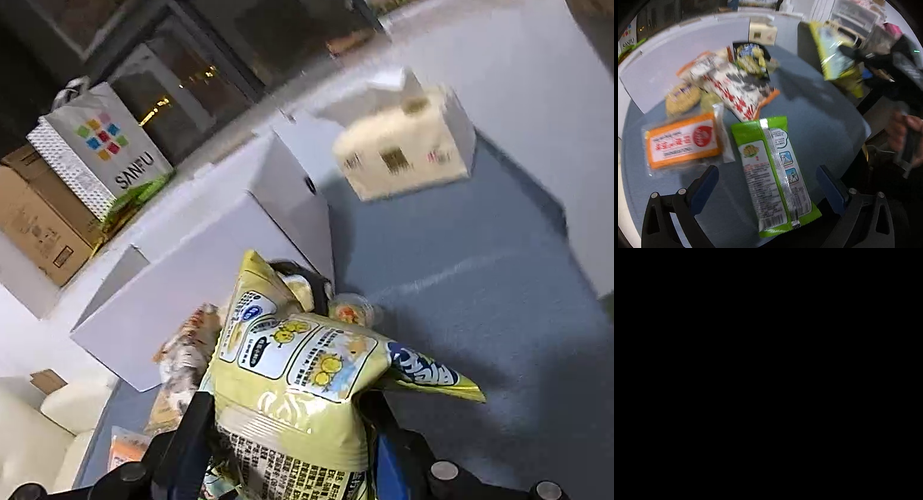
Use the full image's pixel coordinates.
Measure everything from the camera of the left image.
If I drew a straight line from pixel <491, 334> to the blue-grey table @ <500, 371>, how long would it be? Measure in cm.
2.7 cm

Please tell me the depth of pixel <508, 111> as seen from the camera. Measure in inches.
17.5 in

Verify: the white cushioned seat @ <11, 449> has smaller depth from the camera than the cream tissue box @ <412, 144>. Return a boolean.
false

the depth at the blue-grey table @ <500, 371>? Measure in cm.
17.6 cm

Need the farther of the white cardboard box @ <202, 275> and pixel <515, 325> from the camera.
the white cardboard box @ <202, 275>

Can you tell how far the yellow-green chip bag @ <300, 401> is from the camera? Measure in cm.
9.4 cm

